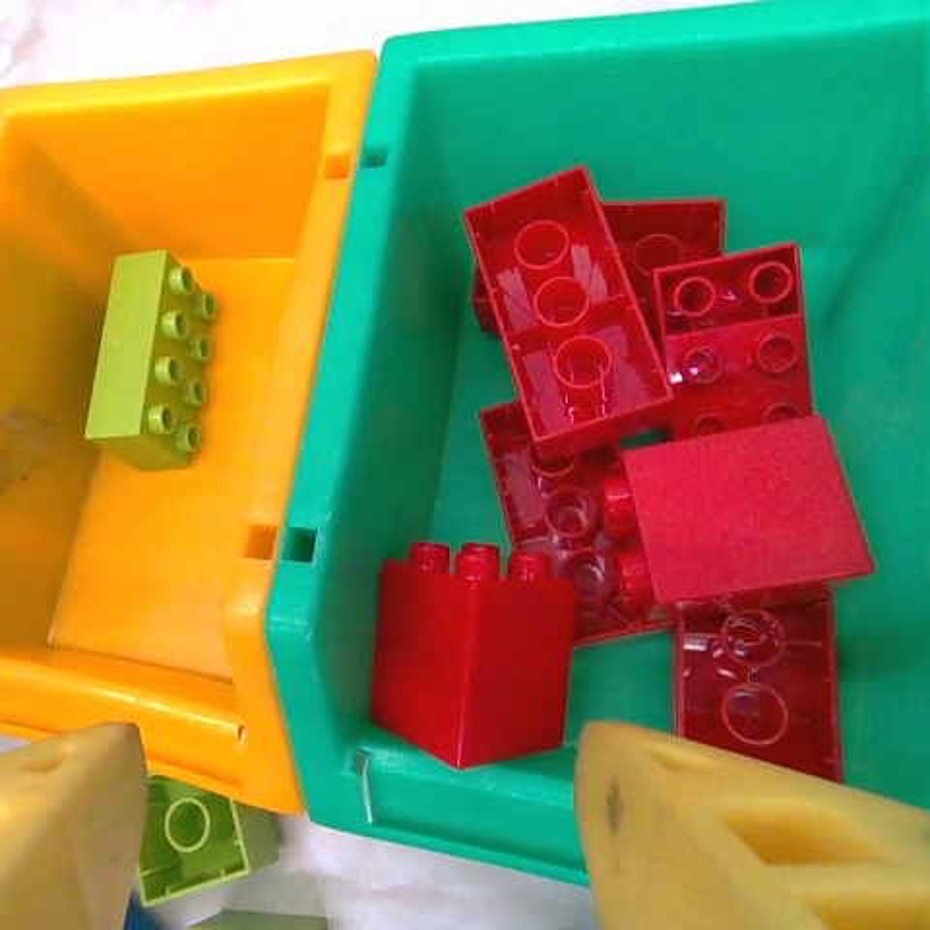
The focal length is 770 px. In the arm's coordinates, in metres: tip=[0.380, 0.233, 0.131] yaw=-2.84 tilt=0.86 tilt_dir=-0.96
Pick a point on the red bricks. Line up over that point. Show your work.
Red bricks: at (611, 427)
Where the gripper would land: (470, 757)
Offset right in the image: about 0.034 m
Offset up in the image: about 0.069 m
Image right, in the arm's axes = (cos(yaw), sin(yaw)) = (cos(-2.84), sin(-2.84)) = (-0.955, -0.297)
Image up, in the arm's axes = (-sin(yaw), cos(yaw)) = (0.297, -0.955)
Move = offset right * image right + offset up * image up = 0.034 * (-0.955, -0.297) + 0.069 * (0.297, -0.955) = (-0.012, -0.076) m
New position = tip + move = (0.380, 0.233) + (-0.012, -0.076) = (0.368, 0.157) m
Distance to move = sqrt((-0.012)^2 + (-0.076)^2) = 0.077 m
Lined up to begin with (within 0.02 m)? 0.077 >= 0.02, so no
